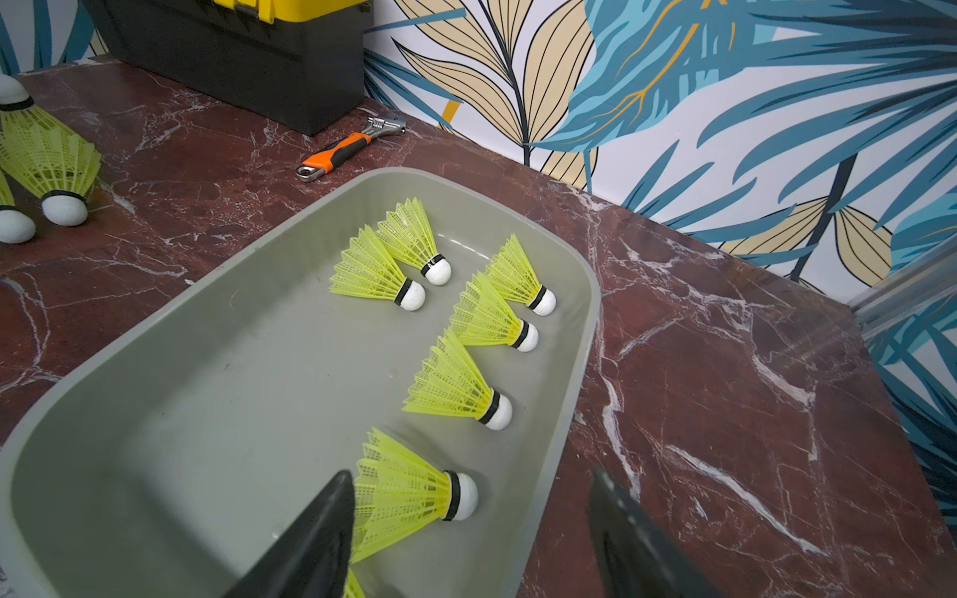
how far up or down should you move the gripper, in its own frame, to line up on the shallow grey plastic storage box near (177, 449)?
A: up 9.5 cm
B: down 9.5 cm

B

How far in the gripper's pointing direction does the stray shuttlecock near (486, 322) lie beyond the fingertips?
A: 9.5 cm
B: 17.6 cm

B

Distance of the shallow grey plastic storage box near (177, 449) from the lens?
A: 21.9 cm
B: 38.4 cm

A

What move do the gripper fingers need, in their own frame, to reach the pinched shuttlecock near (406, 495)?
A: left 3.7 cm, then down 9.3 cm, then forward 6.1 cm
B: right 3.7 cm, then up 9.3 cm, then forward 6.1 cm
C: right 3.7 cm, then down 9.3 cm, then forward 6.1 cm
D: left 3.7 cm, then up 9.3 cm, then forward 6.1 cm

A

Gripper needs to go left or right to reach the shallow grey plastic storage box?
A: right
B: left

B

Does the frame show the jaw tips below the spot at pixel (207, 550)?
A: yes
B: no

B

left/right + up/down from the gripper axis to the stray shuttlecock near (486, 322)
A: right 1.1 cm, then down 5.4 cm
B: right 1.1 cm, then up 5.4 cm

A

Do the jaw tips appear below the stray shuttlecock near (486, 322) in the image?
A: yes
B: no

A

